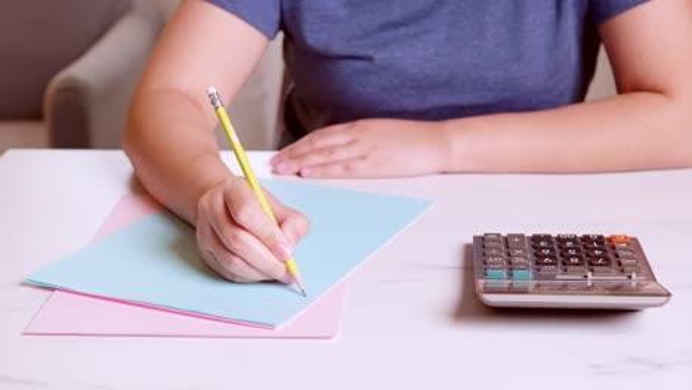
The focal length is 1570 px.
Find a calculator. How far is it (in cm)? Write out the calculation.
Pixel: (565, 272)
Endpoints: (473, 265), (667, 290)
Size in the image = sqrt((667 - 473)^2 + (290 - 265)^2) = 196 px
Actual size: about 13.9 cm
Distance from the camera = focal length * actual size / size in the image = 1570 * 13.9 / 196 = 111.3 cm
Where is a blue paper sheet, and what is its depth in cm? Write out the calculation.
Pixel: (198, 290)
Endpoints: (27, 281), (426, 207)
Size in the image = sqrt((426 - 27)^2 + (281 - 207)^2) = 406 px
Actual size: about 31.0 cm
Distance from the camera = focal length * actual size / size in the image = 1570 * 31.0 / 406 = 119.9 cm
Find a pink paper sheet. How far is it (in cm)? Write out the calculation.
Pixel: (160, 319)
Endpoints: (51, 296), (337, 322)
Size in the image = sqrt((337 - 51)^2 + (322 - 296)^2) = 287 px
Actual size: about 20.2 cm
Distance from the camera = focal length * actual size / size in the image = 1570 * 20.2 / 287 = 110.5 cm
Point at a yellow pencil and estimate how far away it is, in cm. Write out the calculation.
Pixel: (249, 173)
Endpoints: (209, 87), (305, 294)
Size in the image = sqrt((305 - 209)^2 + (294 - 87)^2) = 228 px
Actual size: about 17.3 cm
Distance from the camera = focal length * actual size / size in the image = 1570 * 17.3 / 228 = 119.1 cm
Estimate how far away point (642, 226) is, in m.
1.255
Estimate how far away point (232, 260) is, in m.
1.135
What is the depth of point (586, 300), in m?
1.073
